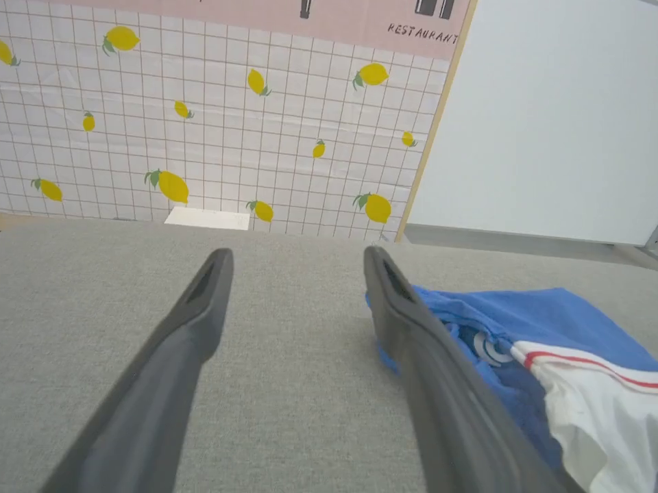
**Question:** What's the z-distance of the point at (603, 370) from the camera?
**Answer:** Looks like 22.8 centimeters.

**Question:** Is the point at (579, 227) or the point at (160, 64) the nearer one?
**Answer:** That would be the point at (160, 64).

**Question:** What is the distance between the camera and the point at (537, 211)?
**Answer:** 124.7 centimeters or so.

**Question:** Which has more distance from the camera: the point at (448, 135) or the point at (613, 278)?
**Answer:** The point at (448, 135) is further away.

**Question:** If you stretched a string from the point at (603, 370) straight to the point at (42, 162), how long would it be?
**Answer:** 106.6 centimeters or so.

